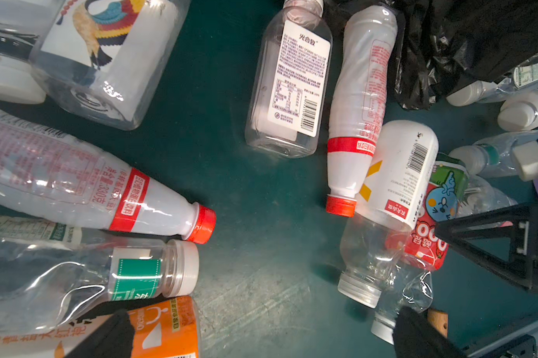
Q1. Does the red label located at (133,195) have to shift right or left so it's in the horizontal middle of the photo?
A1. right

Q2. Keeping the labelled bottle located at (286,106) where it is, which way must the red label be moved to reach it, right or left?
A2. right

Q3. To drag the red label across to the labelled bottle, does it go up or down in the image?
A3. up

